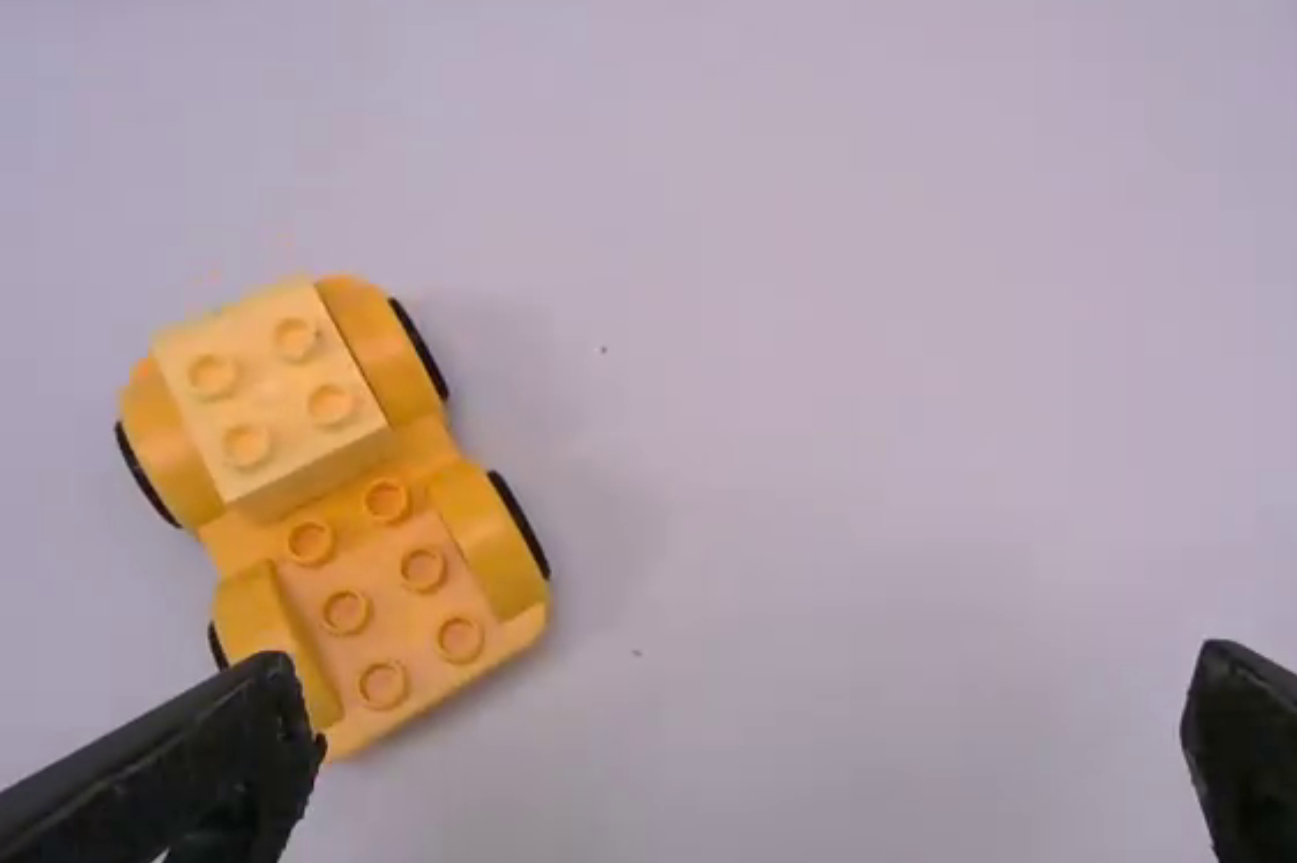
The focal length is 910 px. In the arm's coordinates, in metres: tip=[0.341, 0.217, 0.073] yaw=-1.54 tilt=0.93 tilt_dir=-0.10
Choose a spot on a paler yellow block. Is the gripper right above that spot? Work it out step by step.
Paler yellow block: at (285, 432)
Where the gripper would land: (658, 760)
Offset right in the image ≈ -0.076 m
Offset up in the image ≈ 0.053 m
Image right, in the arm's axes = (cos(yaw), sin(yaw)) = (cos(-1.54), sin(-1.54)) = (0.031, -1.000)
Image up, in the arm's axes = (-sin(yaw), cos(yaw)) = (1.000, 0.031)
Move = offset right * image right + offset up * image up = -0.076 * (0.031, -1.000) + 0.053 * (1.000, 0.031) = (0.051, 0.078) m
New position = tip + move = (0.341, 0.217) + (0.051, 0.078) = (0.392, 0.295) m
Length of the move = sqrt(0.051^2 + 0.078^2) = 0.093 m
Lined up (within 0.02 m)? 0.093 >= 0.02, so no
